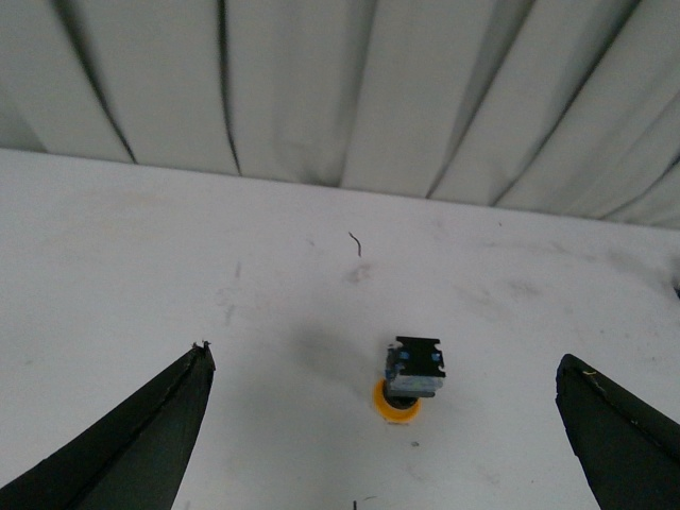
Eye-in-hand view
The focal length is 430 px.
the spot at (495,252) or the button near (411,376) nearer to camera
The button near (411,376)
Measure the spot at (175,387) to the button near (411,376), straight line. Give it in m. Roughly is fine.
About 0.22 m
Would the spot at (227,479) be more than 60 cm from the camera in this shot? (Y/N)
N
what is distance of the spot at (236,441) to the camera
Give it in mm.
About 307 mm
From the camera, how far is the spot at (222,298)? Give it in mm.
About 389 mm
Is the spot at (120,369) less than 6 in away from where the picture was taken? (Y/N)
N
